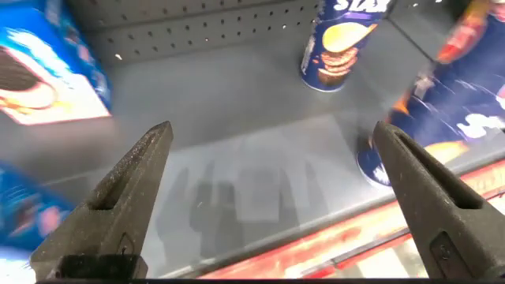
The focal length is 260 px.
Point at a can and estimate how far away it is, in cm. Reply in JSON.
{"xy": [348, 19], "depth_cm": 26.9}
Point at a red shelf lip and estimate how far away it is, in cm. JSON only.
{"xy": [289, 259], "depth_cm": 24.1}
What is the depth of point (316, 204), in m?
0.264
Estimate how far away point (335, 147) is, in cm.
30.5
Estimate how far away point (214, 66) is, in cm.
36.2
